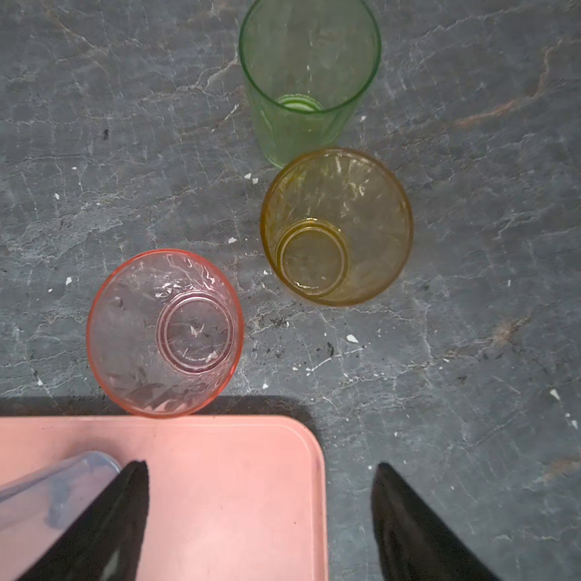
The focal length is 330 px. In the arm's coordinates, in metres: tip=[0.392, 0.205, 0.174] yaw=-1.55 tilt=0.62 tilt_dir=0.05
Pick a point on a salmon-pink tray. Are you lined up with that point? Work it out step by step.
Salmon-pink tray: at (236, 517)
Going straight down, the gripper lands at: (260, 393)
Error right in the picture ≈ -0.018 m
Error up in the picture ≈ -0.083 m
Picture right, in the arm's axes = (cos(yaw), sin(yaw)) = (cos(-1.55), sin(-1.55)) = (0.021, -1.000)
Picture up, in the arm's axes = (-sin(yaw), cos(yaw)) = (1.000, 0.021)
Move = error right * picture right + error up * picture up = -0.018 * (0.021, -1.000) + (-0.083) * (1.000, 0.021) = (-0.083, 0.016) m
Goal = tip + move = (0.392, 0.205) + (-0.083, 0.016) = (0.309, 0.221) m
Distance to move = sqrt((-0.083)^2 + 0.016^2) = 0.085 m
Lined up (within 0.02 m)? 0.085 >= 0.02, so no
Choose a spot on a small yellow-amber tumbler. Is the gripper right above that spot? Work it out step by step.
Small yellow-amber tumbler: at (307, 221)
Going straight down, the gripper lands at: (260, 393)
Error right in the picture ≈ 0.039 m
Error up in the picture ≈ 0.128 m
Picture right, in the arm's axes = (cos(yaw), sin(yaw)) = (cos(-1.55), sin(-1.55)) = (0.021, -1.000)
Picture up, in the arm's axes = (-sin(yaw), cos(yaw)) = (1.000, 0.021)
Move = error right * picture right + error up * picture up = 0.039 * (0.021, -1.000) + 0.128 * (1.000, 0.021) = (0.129, -0.036) m
Goal = tip + move = (0.392, 0.205) + (0.129, -0.036) = (0.521, 0.169) m
Distance to move = sqrt(0.129^2 + (-0.036)^2) = 0.134 m
Lined up (within 0.02 m)? 0.134 >= 0.02, so no
